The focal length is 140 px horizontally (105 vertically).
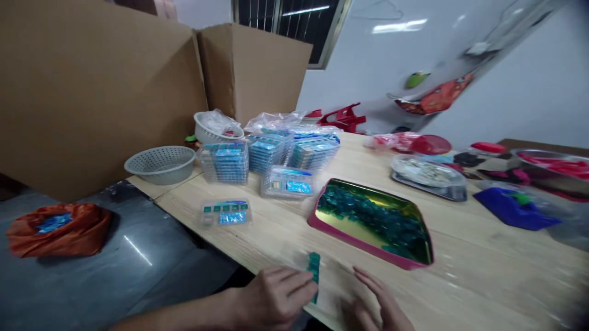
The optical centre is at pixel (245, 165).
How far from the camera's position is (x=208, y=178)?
0.540m

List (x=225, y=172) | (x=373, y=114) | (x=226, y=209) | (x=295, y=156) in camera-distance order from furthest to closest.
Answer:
(x=373, y=114), (x=295, y=156), (x=225, y=172), (x=226, y=209)

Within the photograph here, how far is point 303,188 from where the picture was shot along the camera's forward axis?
43.7 centimetres

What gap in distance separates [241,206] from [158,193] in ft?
1.039

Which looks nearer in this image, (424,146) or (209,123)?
(209,123)

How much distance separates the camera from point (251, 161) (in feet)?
1.881

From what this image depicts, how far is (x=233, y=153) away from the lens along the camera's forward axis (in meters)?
0.439

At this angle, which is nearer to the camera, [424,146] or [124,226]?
[424,146]

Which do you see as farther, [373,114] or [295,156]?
[373,114]

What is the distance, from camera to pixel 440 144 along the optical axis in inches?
29.74

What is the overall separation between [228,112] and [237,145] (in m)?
0.374

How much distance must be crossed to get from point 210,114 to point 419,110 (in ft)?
6.260

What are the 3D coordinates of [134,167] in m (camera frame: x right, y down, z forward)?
(-0.412, 0.011, 0.532)

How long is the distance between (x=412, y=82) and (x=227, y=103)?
1.791m

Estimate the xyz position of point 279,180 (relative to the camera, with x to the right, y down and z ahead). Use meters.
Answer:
(0.102, 0.058, 0.432)

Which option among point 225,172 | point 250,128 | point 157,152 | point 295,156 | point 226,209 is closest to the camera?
point 226,209

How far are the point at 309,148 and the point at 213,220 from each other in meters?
0.435

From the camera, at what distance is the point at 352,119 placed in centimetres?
146.9

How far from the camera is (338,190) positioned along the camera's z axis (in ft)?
1.651

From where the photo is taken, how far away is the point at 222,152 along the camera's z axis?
17.68 inches

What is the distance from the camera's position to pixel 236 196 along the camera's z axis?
0.496 m

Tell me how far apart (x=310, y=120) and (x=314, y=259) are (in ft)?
3.435

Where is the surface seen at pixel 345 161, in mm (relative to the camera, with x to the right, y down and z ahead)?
(512, -23, 737)
